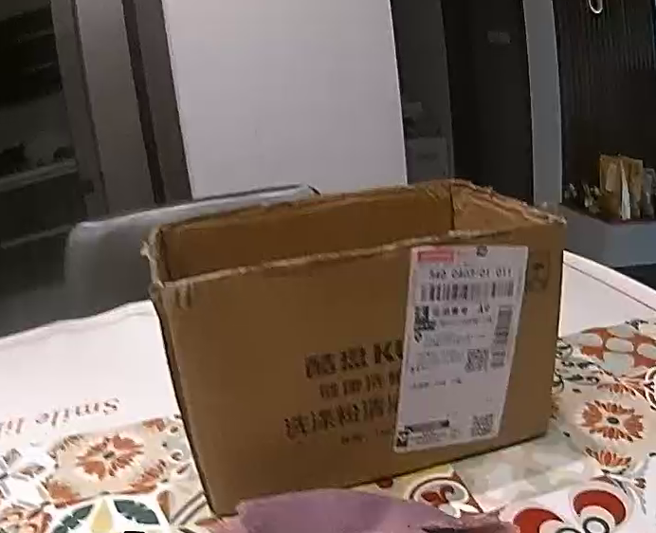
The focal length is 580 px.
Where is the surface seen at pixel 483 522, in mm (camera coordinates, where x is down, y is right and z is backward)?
(125, 81, -266)

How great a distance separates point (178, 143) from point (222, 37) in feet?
0.977

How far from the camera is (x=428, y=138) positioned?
3.679 metres

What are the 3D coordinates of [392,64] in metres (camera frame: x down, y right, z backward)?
(-0.555, 0.178, -1.515)

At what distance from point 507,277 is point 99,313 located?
0.570 metres

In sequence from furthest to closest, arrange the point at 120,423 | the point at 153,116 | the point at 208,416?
the point at 153,116 > the point at 120,423 > the point at 208,416

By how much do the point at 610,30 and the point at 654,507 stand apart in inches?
108.27

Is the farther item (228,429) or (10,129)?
(10,129)

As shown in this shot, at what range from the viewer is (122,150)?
5.055 ft

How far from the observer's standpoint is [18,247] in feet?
10.114

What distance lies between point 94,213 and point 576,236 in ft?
6.504

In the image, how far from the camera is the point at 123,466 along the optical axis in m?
0.377

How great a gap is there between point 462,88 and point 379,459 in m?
3.441

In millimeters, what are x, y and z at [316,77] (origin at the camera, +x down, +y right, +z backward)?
(-499, -25, -1476)

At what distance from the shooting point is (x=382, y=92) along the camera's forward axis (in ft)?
5.016

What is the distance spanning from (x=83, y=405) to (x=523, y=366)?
0.363m

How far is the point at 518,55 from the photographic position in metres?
2.776

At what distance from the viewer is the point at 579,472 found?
32.7cm

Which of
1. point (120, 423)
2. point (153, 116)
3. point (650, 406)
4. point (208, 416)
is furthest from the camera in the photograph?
point (153, 116)

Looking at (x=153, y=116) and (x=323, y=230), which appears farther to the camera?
(x=153, y=116)

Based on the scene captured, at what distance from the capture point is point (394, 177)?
5.249ft

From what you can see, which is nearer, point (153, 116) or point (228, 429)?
point (228, 429)

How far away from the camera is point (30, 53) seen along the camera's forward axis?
119.35 inches
